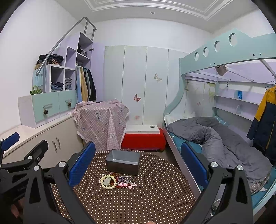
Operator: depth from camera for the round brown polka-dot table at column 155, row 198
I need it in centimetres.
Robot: 28.2
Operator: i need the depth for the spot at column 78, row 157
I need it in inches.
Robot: 3.0
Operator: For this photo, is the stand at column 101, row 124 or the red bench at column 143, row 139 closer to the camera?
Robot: stand
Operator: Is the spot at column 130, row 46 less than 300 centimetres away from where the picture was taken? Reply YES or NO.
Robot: YES
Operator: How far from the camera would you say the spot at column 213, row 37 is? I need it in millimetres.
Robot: 1529
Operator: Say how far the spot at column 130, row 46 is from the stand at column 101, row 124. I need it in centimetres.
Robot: 142.6
